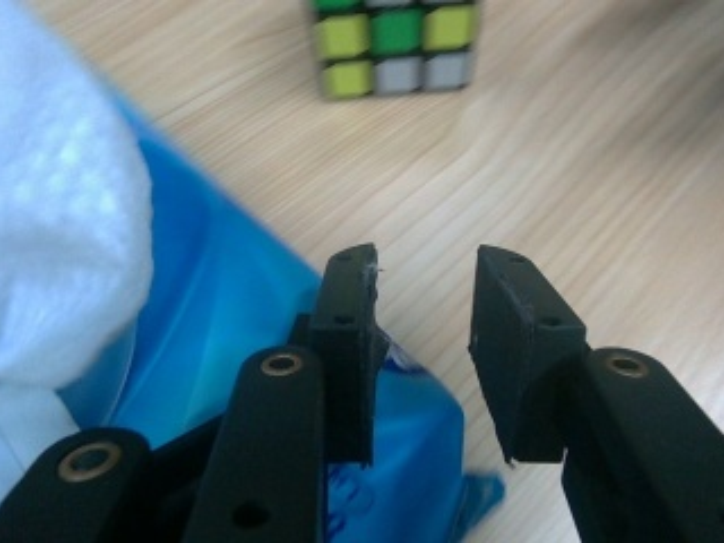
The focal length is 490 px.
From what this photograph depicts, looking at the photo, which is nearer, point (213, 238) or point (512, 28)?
point (213, 238)

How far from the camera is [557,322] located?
75mm

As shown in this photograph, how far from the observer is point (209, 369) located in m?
0.127

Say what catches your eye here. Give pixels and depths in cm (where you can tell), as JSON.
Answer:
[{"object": "blue tissue pack", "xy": [204, 329], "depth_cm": 14.0}, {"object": "puffed white wipe", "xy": [14, 204]}]

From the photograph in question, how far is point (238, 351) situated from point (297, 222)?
55mm

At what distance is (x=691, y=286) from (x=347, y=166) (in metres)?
0.119

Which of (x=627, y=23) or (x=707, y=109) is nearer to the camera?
(x=707, y=109)

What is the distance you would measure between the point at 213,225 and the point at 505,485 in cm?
11.3

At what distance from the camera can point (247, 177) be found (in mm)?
178

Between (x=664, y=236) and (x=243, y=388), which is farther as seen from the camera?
(x=664, y=236)

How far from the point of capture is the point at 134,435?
0.061 metres

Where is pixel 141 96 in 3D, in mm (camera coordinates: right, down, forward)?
(-89, -71, 201)

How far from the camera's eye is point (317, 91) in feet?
0.639

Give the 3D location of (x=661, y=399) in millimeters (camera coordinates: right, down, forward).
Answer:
(39, 16, 61)

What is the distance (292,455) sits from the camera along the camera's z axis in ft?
0.180

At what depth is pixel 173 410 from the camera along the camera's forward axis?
0.121 m

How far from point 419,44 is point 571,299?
101 mm

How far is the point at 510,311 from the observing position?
0.084m
